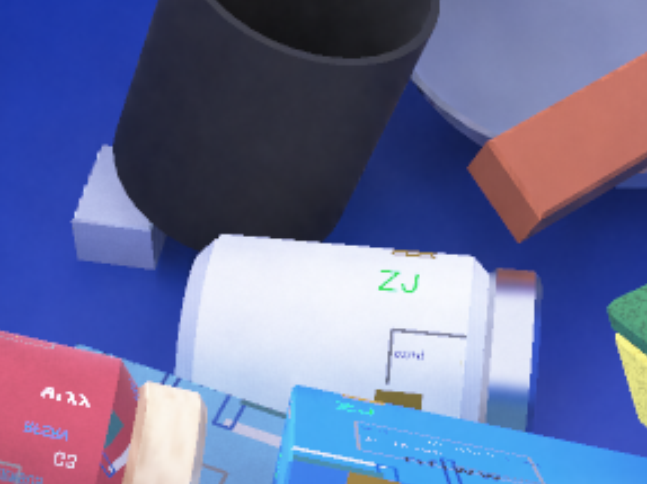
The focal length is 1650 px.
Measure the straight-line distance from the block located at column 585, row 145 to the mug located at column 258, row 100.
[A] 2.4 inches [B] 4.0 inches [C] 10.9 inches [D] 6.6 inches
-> B
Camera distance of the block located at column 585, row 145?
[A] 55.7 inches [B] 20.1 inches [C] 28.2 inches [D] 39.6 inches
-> B
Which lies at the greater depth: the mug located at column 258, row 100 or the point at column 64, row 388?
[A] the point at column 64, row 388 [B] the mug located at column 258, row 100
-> B
